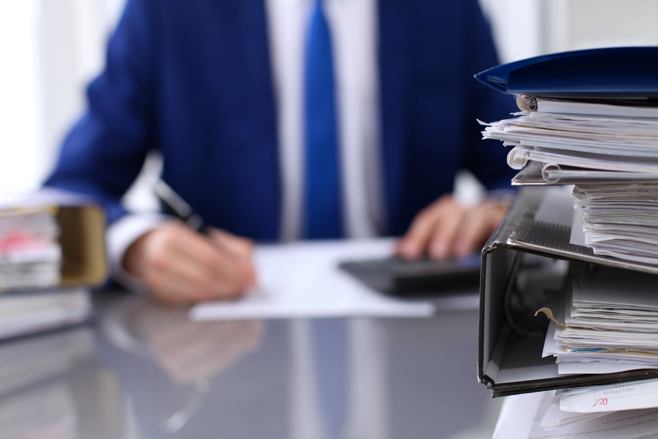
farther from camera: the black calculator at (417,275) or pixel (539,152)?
The black calculator at (417,275).

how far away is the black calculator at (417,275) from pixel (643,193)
27 cm.

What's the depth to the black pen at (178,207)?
65 cm.

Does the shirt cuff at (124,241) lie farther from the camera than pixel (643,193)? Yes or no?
Yes.

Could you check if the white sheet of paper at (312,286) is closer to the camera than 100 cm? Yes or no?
Yes.

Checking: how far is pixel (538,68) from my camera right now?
34 cm.

